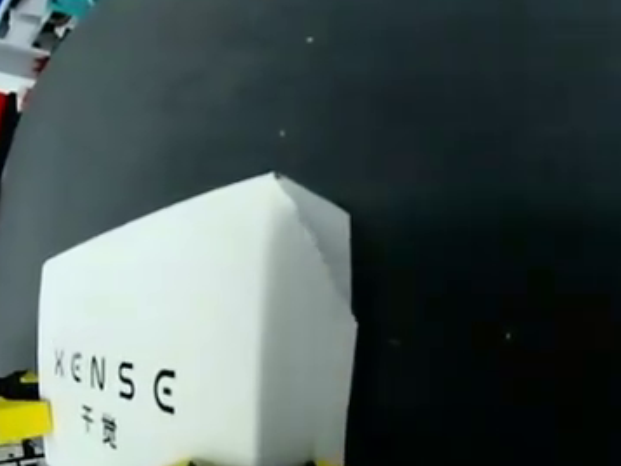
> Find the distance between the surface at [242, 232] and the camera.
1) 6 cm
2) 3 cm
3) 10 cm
3) 10 cm
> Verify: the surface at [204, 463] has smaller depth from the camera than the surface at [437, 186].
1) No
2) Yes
2) Yes
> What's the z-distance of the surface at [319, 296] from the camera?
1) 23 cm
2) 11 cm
2) 11 cm
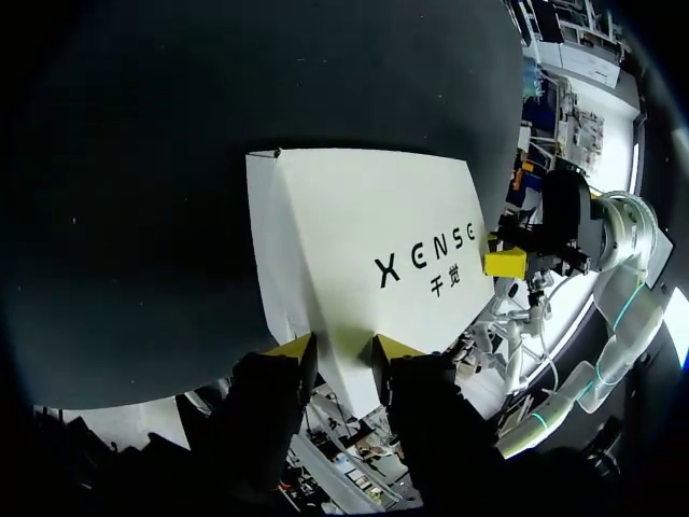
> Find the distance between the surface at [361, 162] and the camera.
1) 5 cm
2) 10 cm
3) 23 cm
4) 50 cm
2) 10 cm
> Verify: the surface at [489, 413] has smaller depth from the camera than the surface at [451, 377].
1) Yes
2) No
2) No
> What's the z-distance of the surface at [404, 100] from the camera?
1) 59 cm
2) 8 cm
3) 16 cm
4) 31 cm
3) 16 cm
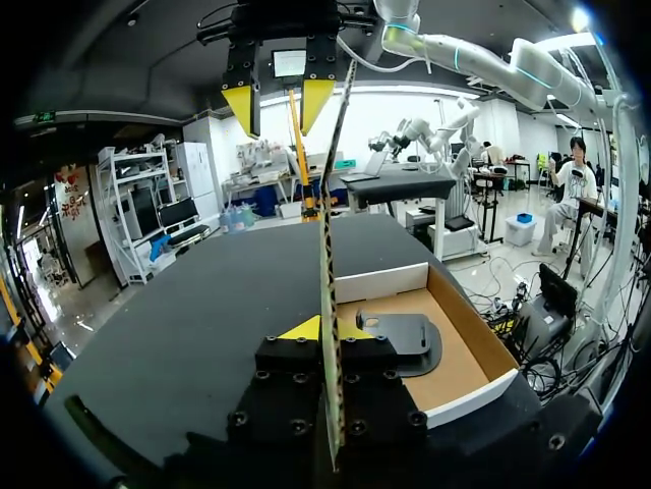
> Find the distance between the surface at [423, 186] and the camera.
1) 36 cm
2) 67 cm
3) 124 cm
3) 124 cm
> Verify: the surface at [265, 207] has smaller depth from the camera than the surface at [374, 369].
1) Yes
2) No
2) No
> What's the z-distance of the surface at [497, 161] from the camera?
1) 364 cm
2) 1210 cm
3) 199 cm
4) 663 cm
1) 364 cm
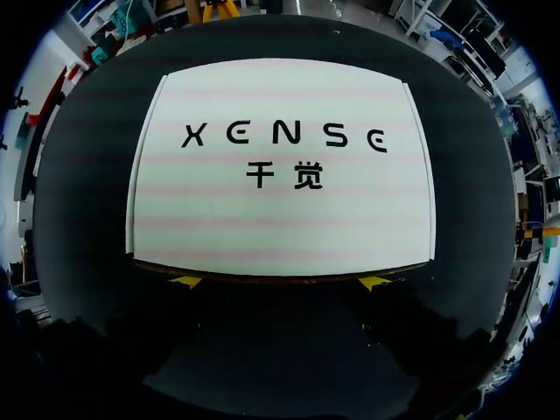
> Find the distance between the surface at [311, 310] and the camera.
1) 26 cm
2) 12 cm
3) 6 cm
2) 12 cm
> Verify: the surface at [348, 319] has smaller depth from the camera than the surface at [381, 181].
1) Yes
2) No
2) No
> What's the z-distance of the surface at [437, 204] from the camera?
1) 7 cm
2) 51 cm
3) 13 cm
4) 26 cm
3) 13 cm
